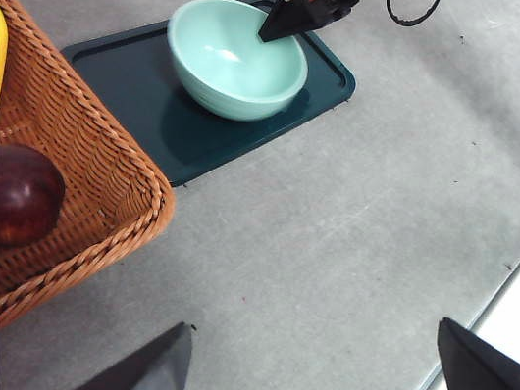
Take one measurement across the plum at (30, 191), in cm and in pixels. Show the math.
Physical span: about 6.0 cm
Opposite edges: (30, 148), (30, 242)
Apparent span = 242 - 148 = 94 px
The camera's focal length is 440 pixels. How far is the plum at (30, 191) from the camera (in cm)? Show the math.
Distance = focal length * physical span / apparent span = 440 * 6.0 / 94 = 28.1 cm
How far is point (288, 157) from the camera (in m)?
0.434
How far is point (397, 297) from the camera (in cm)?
40.2
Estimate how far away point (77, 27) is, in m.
0.419
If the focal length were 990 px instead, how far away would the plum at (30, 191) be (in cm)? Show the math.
Distance = focal length * physical span / apparent span = 990 * 6.0 / 94 = 63.2 cm
